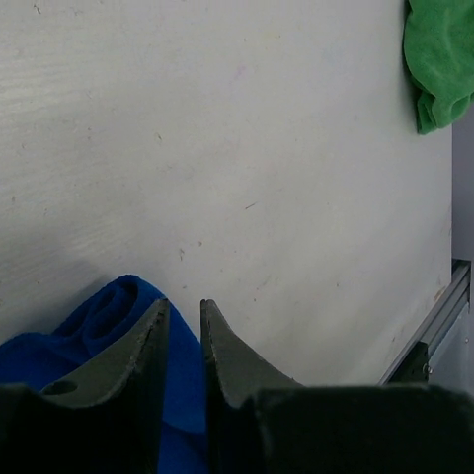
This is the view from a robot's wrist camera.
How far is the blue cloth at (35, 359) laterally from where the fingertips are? 6.5 centimeters to the left.
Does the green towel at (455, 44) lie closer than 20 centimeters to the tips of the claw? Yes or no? No.
